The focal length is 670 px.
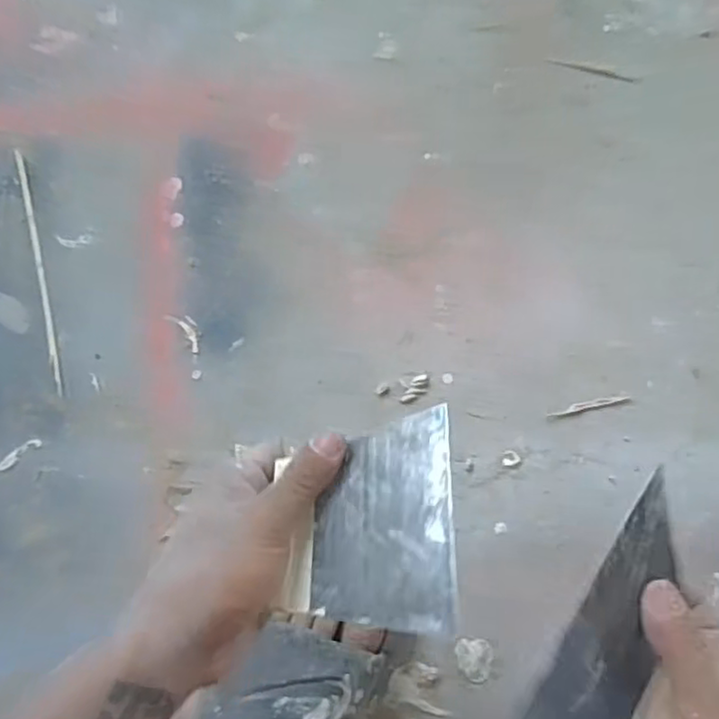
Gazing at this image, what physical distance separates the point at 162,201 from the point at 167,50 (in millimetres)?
145

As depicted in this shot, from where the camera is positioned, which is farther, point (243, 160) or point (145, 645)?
point (243, 160)

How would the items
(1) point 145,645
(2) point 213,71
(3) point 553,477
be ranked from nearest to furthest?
(1) point 145,645 < (3) point 553,477 < (2) point 213,71

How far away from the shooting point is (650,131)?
58.2cm

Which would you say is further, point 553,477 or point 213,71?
point 213,71

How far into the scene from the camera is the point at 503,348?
0.555 m

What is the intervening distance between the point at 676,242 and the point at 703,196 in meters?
0.049

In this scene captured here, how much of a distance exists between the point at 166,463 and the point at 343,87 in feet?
1.178

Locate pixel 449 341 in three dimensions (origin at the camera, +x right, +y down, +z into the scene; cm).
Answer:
(7.5, -1.5, 56.0)

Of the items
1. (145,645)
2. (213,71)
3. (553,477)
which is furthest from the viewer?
(213,71)

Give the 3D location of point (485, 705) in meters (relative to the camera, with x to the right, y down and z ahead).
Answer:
(0.095, 0.261, 0.505)

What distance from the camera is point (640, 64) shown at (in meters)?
0.592

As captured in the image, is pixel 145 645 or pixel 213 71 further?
pixel 213 71

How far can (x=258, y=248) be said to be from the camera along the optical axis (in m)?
0.579

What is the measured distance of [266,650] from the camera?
18.71 inches

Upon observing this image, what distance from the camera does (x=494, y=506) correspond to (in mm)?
541

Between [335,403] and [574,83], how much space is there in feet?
1.151

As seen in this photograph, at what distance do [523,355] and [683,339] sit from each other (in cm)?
13.3

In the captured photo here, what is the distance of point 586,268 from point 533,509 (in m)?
0.204

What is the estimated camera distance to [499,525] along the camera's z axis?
53.8 centimetres

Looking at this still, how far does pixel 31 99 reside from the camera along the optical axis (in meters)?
0.606

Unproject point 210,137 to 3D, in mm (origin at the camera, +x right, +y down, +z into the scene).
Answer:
(-132, -196, 592)

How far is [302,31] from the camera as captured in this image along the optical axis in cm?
60.8
